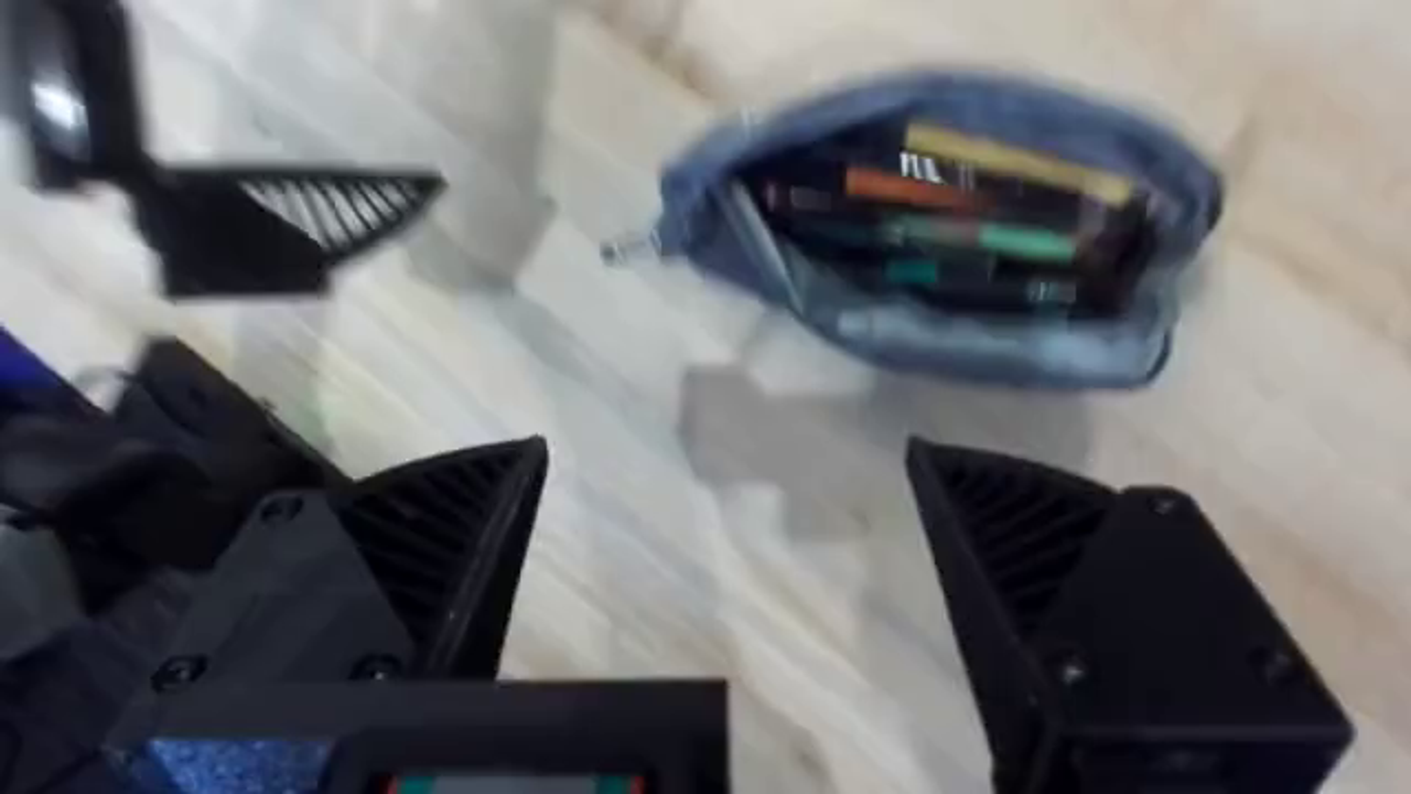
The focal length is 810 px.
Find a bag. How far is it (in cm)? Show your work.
Position in the image: (986, 345)
Opposite edges: (669, 166), (1179, 268)
Size in pixels = √((1179 − 669)² + (268 − 166)²) = 520 px
True size ≈ 21.9 cm
Depth = focal length × true size / size in pixels = 810 × 21.9 / 520 = 34.1 cm
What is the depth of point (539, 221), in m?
0.424
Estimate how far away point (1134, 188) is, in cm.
33.7
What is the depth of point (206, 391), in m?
0.465
